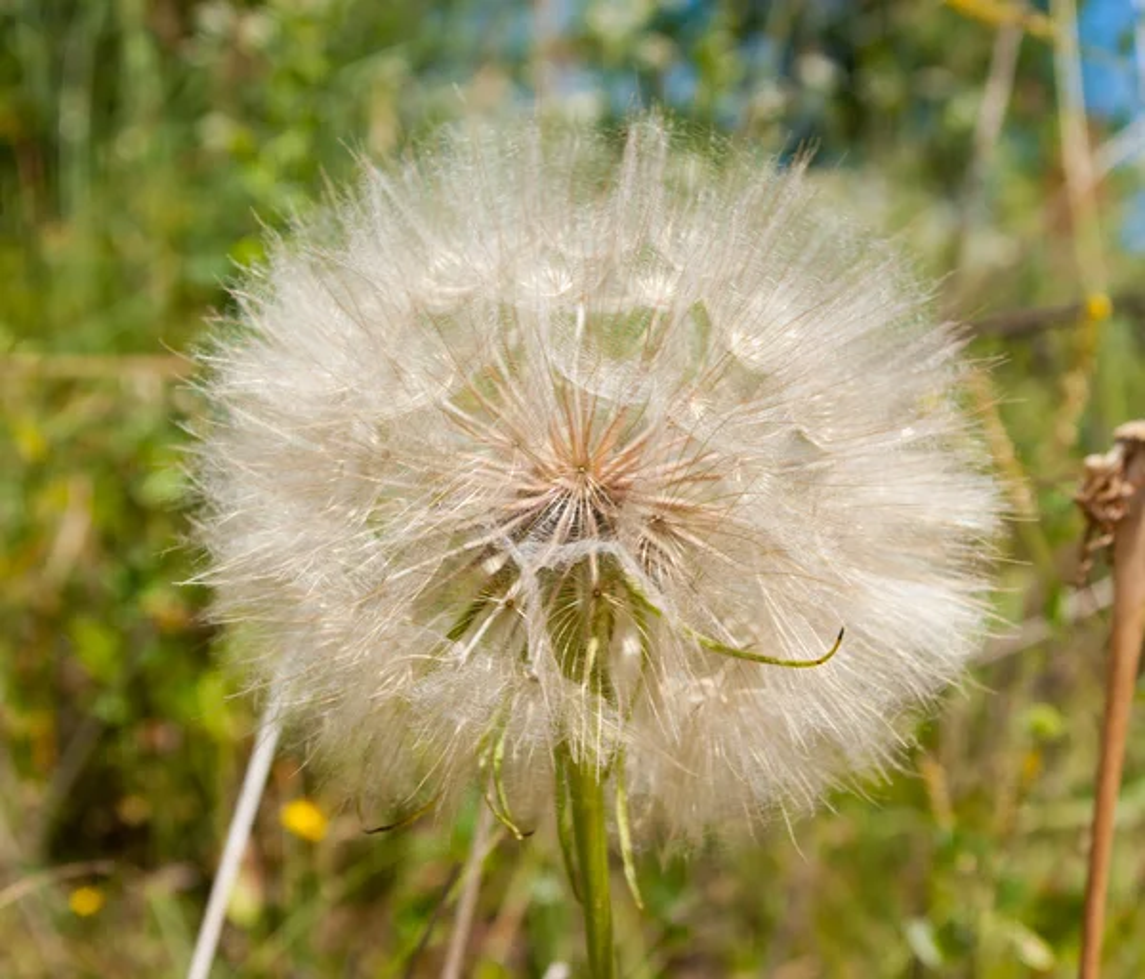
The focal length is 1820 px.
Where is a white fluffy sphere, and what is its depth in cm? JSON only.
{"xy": [594, 481], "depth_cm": 20.1}
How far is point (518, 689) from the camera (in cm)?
19.1
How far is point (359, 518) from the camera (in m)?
0.201
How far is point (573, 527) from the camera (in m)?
0.197
